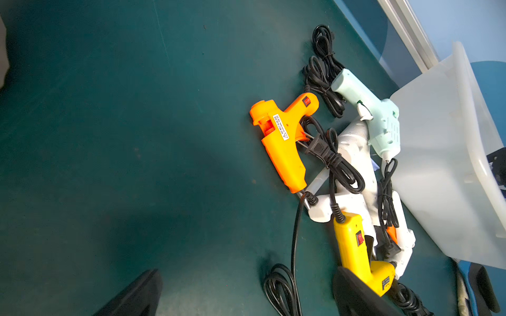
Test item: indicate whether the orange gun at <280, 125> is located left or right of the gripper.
Right
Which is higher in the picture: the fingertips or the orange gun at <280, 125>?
The orange gun at <280, 125>
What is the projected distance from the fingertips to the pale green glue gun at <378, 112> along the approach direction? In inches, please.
6.9 inches
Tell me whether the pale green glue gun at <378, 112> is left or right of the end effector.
Right
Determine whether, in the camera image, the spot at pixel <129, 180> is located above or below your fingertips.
Above
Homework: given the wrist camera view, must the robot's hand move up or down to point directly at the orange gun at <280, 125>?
Up
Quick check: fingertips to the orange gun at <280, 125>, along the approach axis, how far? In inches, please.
4.6 inches
